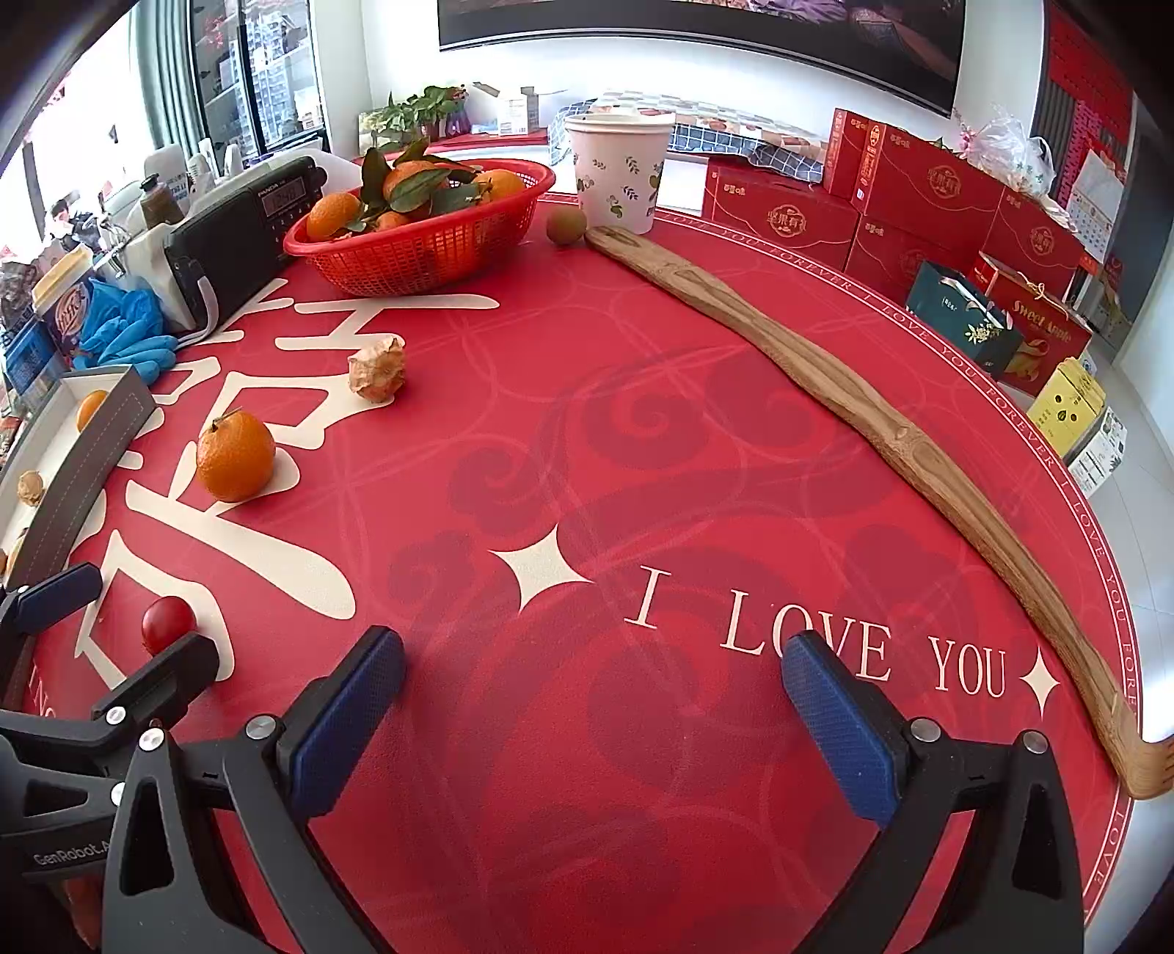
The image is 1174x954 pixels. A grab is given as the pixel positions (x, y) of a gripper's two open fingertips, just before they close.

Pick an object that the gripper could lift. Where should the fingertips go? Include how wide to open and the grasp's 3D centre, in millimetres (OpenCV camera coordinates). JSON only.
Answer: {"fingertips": [[334, 415], [434, 362]], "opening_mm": 47, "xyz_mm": [-84, -47, 166]}

